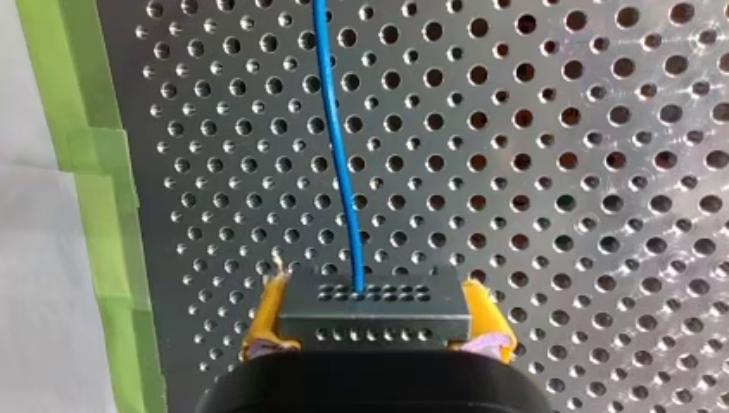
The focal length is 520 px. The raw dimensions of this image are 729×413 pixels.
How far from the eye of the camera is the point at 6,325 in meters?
0.38

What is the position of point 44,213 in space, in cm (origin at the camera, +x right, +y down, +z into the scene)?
(-20.1, 0.4, 32.9)

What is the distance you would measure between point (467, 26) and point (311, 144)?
9.3cm

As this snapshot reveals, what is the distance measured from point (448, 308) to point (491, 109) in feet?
0.50

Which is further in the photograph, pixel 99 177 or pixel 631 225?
pixel 99 177

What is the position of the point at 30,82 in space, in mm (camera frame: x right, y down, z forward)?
(-191, -71, 300)

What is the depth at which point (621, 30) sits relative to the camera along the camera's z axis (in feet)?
0.72

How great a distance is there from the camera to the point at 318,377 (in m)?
0.08

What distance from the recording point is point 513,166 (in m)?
0.25

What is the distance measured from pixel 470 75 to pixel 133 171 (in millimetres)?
195

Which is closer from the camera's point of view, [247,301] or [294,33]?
[294,33]

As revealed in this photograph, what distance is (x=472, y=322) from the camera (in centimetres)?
11.4

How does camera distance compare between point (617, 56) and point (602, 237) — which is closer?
point (617, 56)

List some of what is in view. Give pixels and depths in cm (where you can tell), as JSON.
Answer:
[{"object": "black connector", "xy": [374, 311], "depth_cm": 11.0}, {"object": "blue cable", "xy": [339, 147]}]

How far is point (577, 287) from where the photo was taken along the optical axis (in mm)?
256

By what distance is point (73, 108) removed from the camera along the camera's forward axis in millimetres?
298

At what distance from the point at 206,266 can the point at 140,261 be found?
0.04 metres

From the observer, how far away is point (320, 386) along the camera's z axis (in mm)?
78
